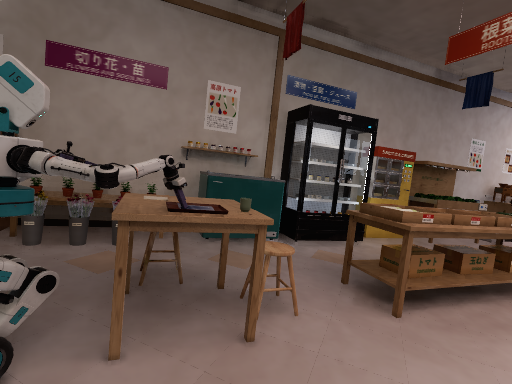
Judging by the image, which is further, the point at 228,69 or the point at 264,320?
the point at 228,69

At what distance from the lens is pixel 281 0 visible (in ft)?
12.966

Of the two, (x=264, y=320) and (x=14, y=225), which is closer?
(x=264, y=320)

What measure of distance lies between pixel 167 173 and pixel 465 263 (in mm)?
2763

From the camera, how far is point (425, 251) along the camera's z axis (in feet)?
8.104

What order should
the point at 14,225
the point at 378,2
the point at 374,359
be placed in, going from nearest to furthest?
the point at 374,359
the point at 14,225
the point at 378,2

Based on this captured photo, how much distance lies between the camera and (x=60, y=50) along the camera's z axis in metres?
3.379

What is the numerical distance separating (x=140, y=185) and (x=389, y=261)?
3192 mm

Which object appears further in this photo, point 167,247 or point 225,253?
point 167,247

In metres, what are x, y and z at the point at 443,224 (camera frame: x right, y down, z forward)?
(1.531, 0.265, 2.279)

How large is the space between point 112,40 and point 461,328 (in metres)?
4.682

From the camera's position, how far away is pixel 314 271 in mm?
2899

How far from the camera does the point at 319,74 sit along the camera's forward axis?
4.670 metres

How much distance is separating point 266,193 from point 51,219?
2.771 meters

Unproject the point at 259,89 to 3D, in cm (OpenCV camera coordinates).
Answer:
(5.4, -158.9, 432.7)

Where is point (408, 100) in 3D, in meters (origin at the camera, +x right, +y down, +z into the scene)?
(2.962, -1.777, 5.422)

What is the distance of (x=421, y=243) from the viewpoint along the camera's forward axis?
498.0 centimetres

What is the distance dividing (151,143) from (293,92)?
235.9cm

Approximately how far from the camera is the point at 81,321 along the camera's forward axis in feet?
5.301

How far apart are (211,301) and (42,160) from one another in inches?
55.36

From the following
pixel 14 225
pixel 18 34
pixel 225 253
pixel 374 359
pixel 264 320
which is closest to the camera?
pixel 374 359

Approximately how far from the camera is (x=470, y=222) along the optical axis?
2.399m

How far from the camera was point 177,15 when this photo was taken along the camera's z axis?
3.800 m
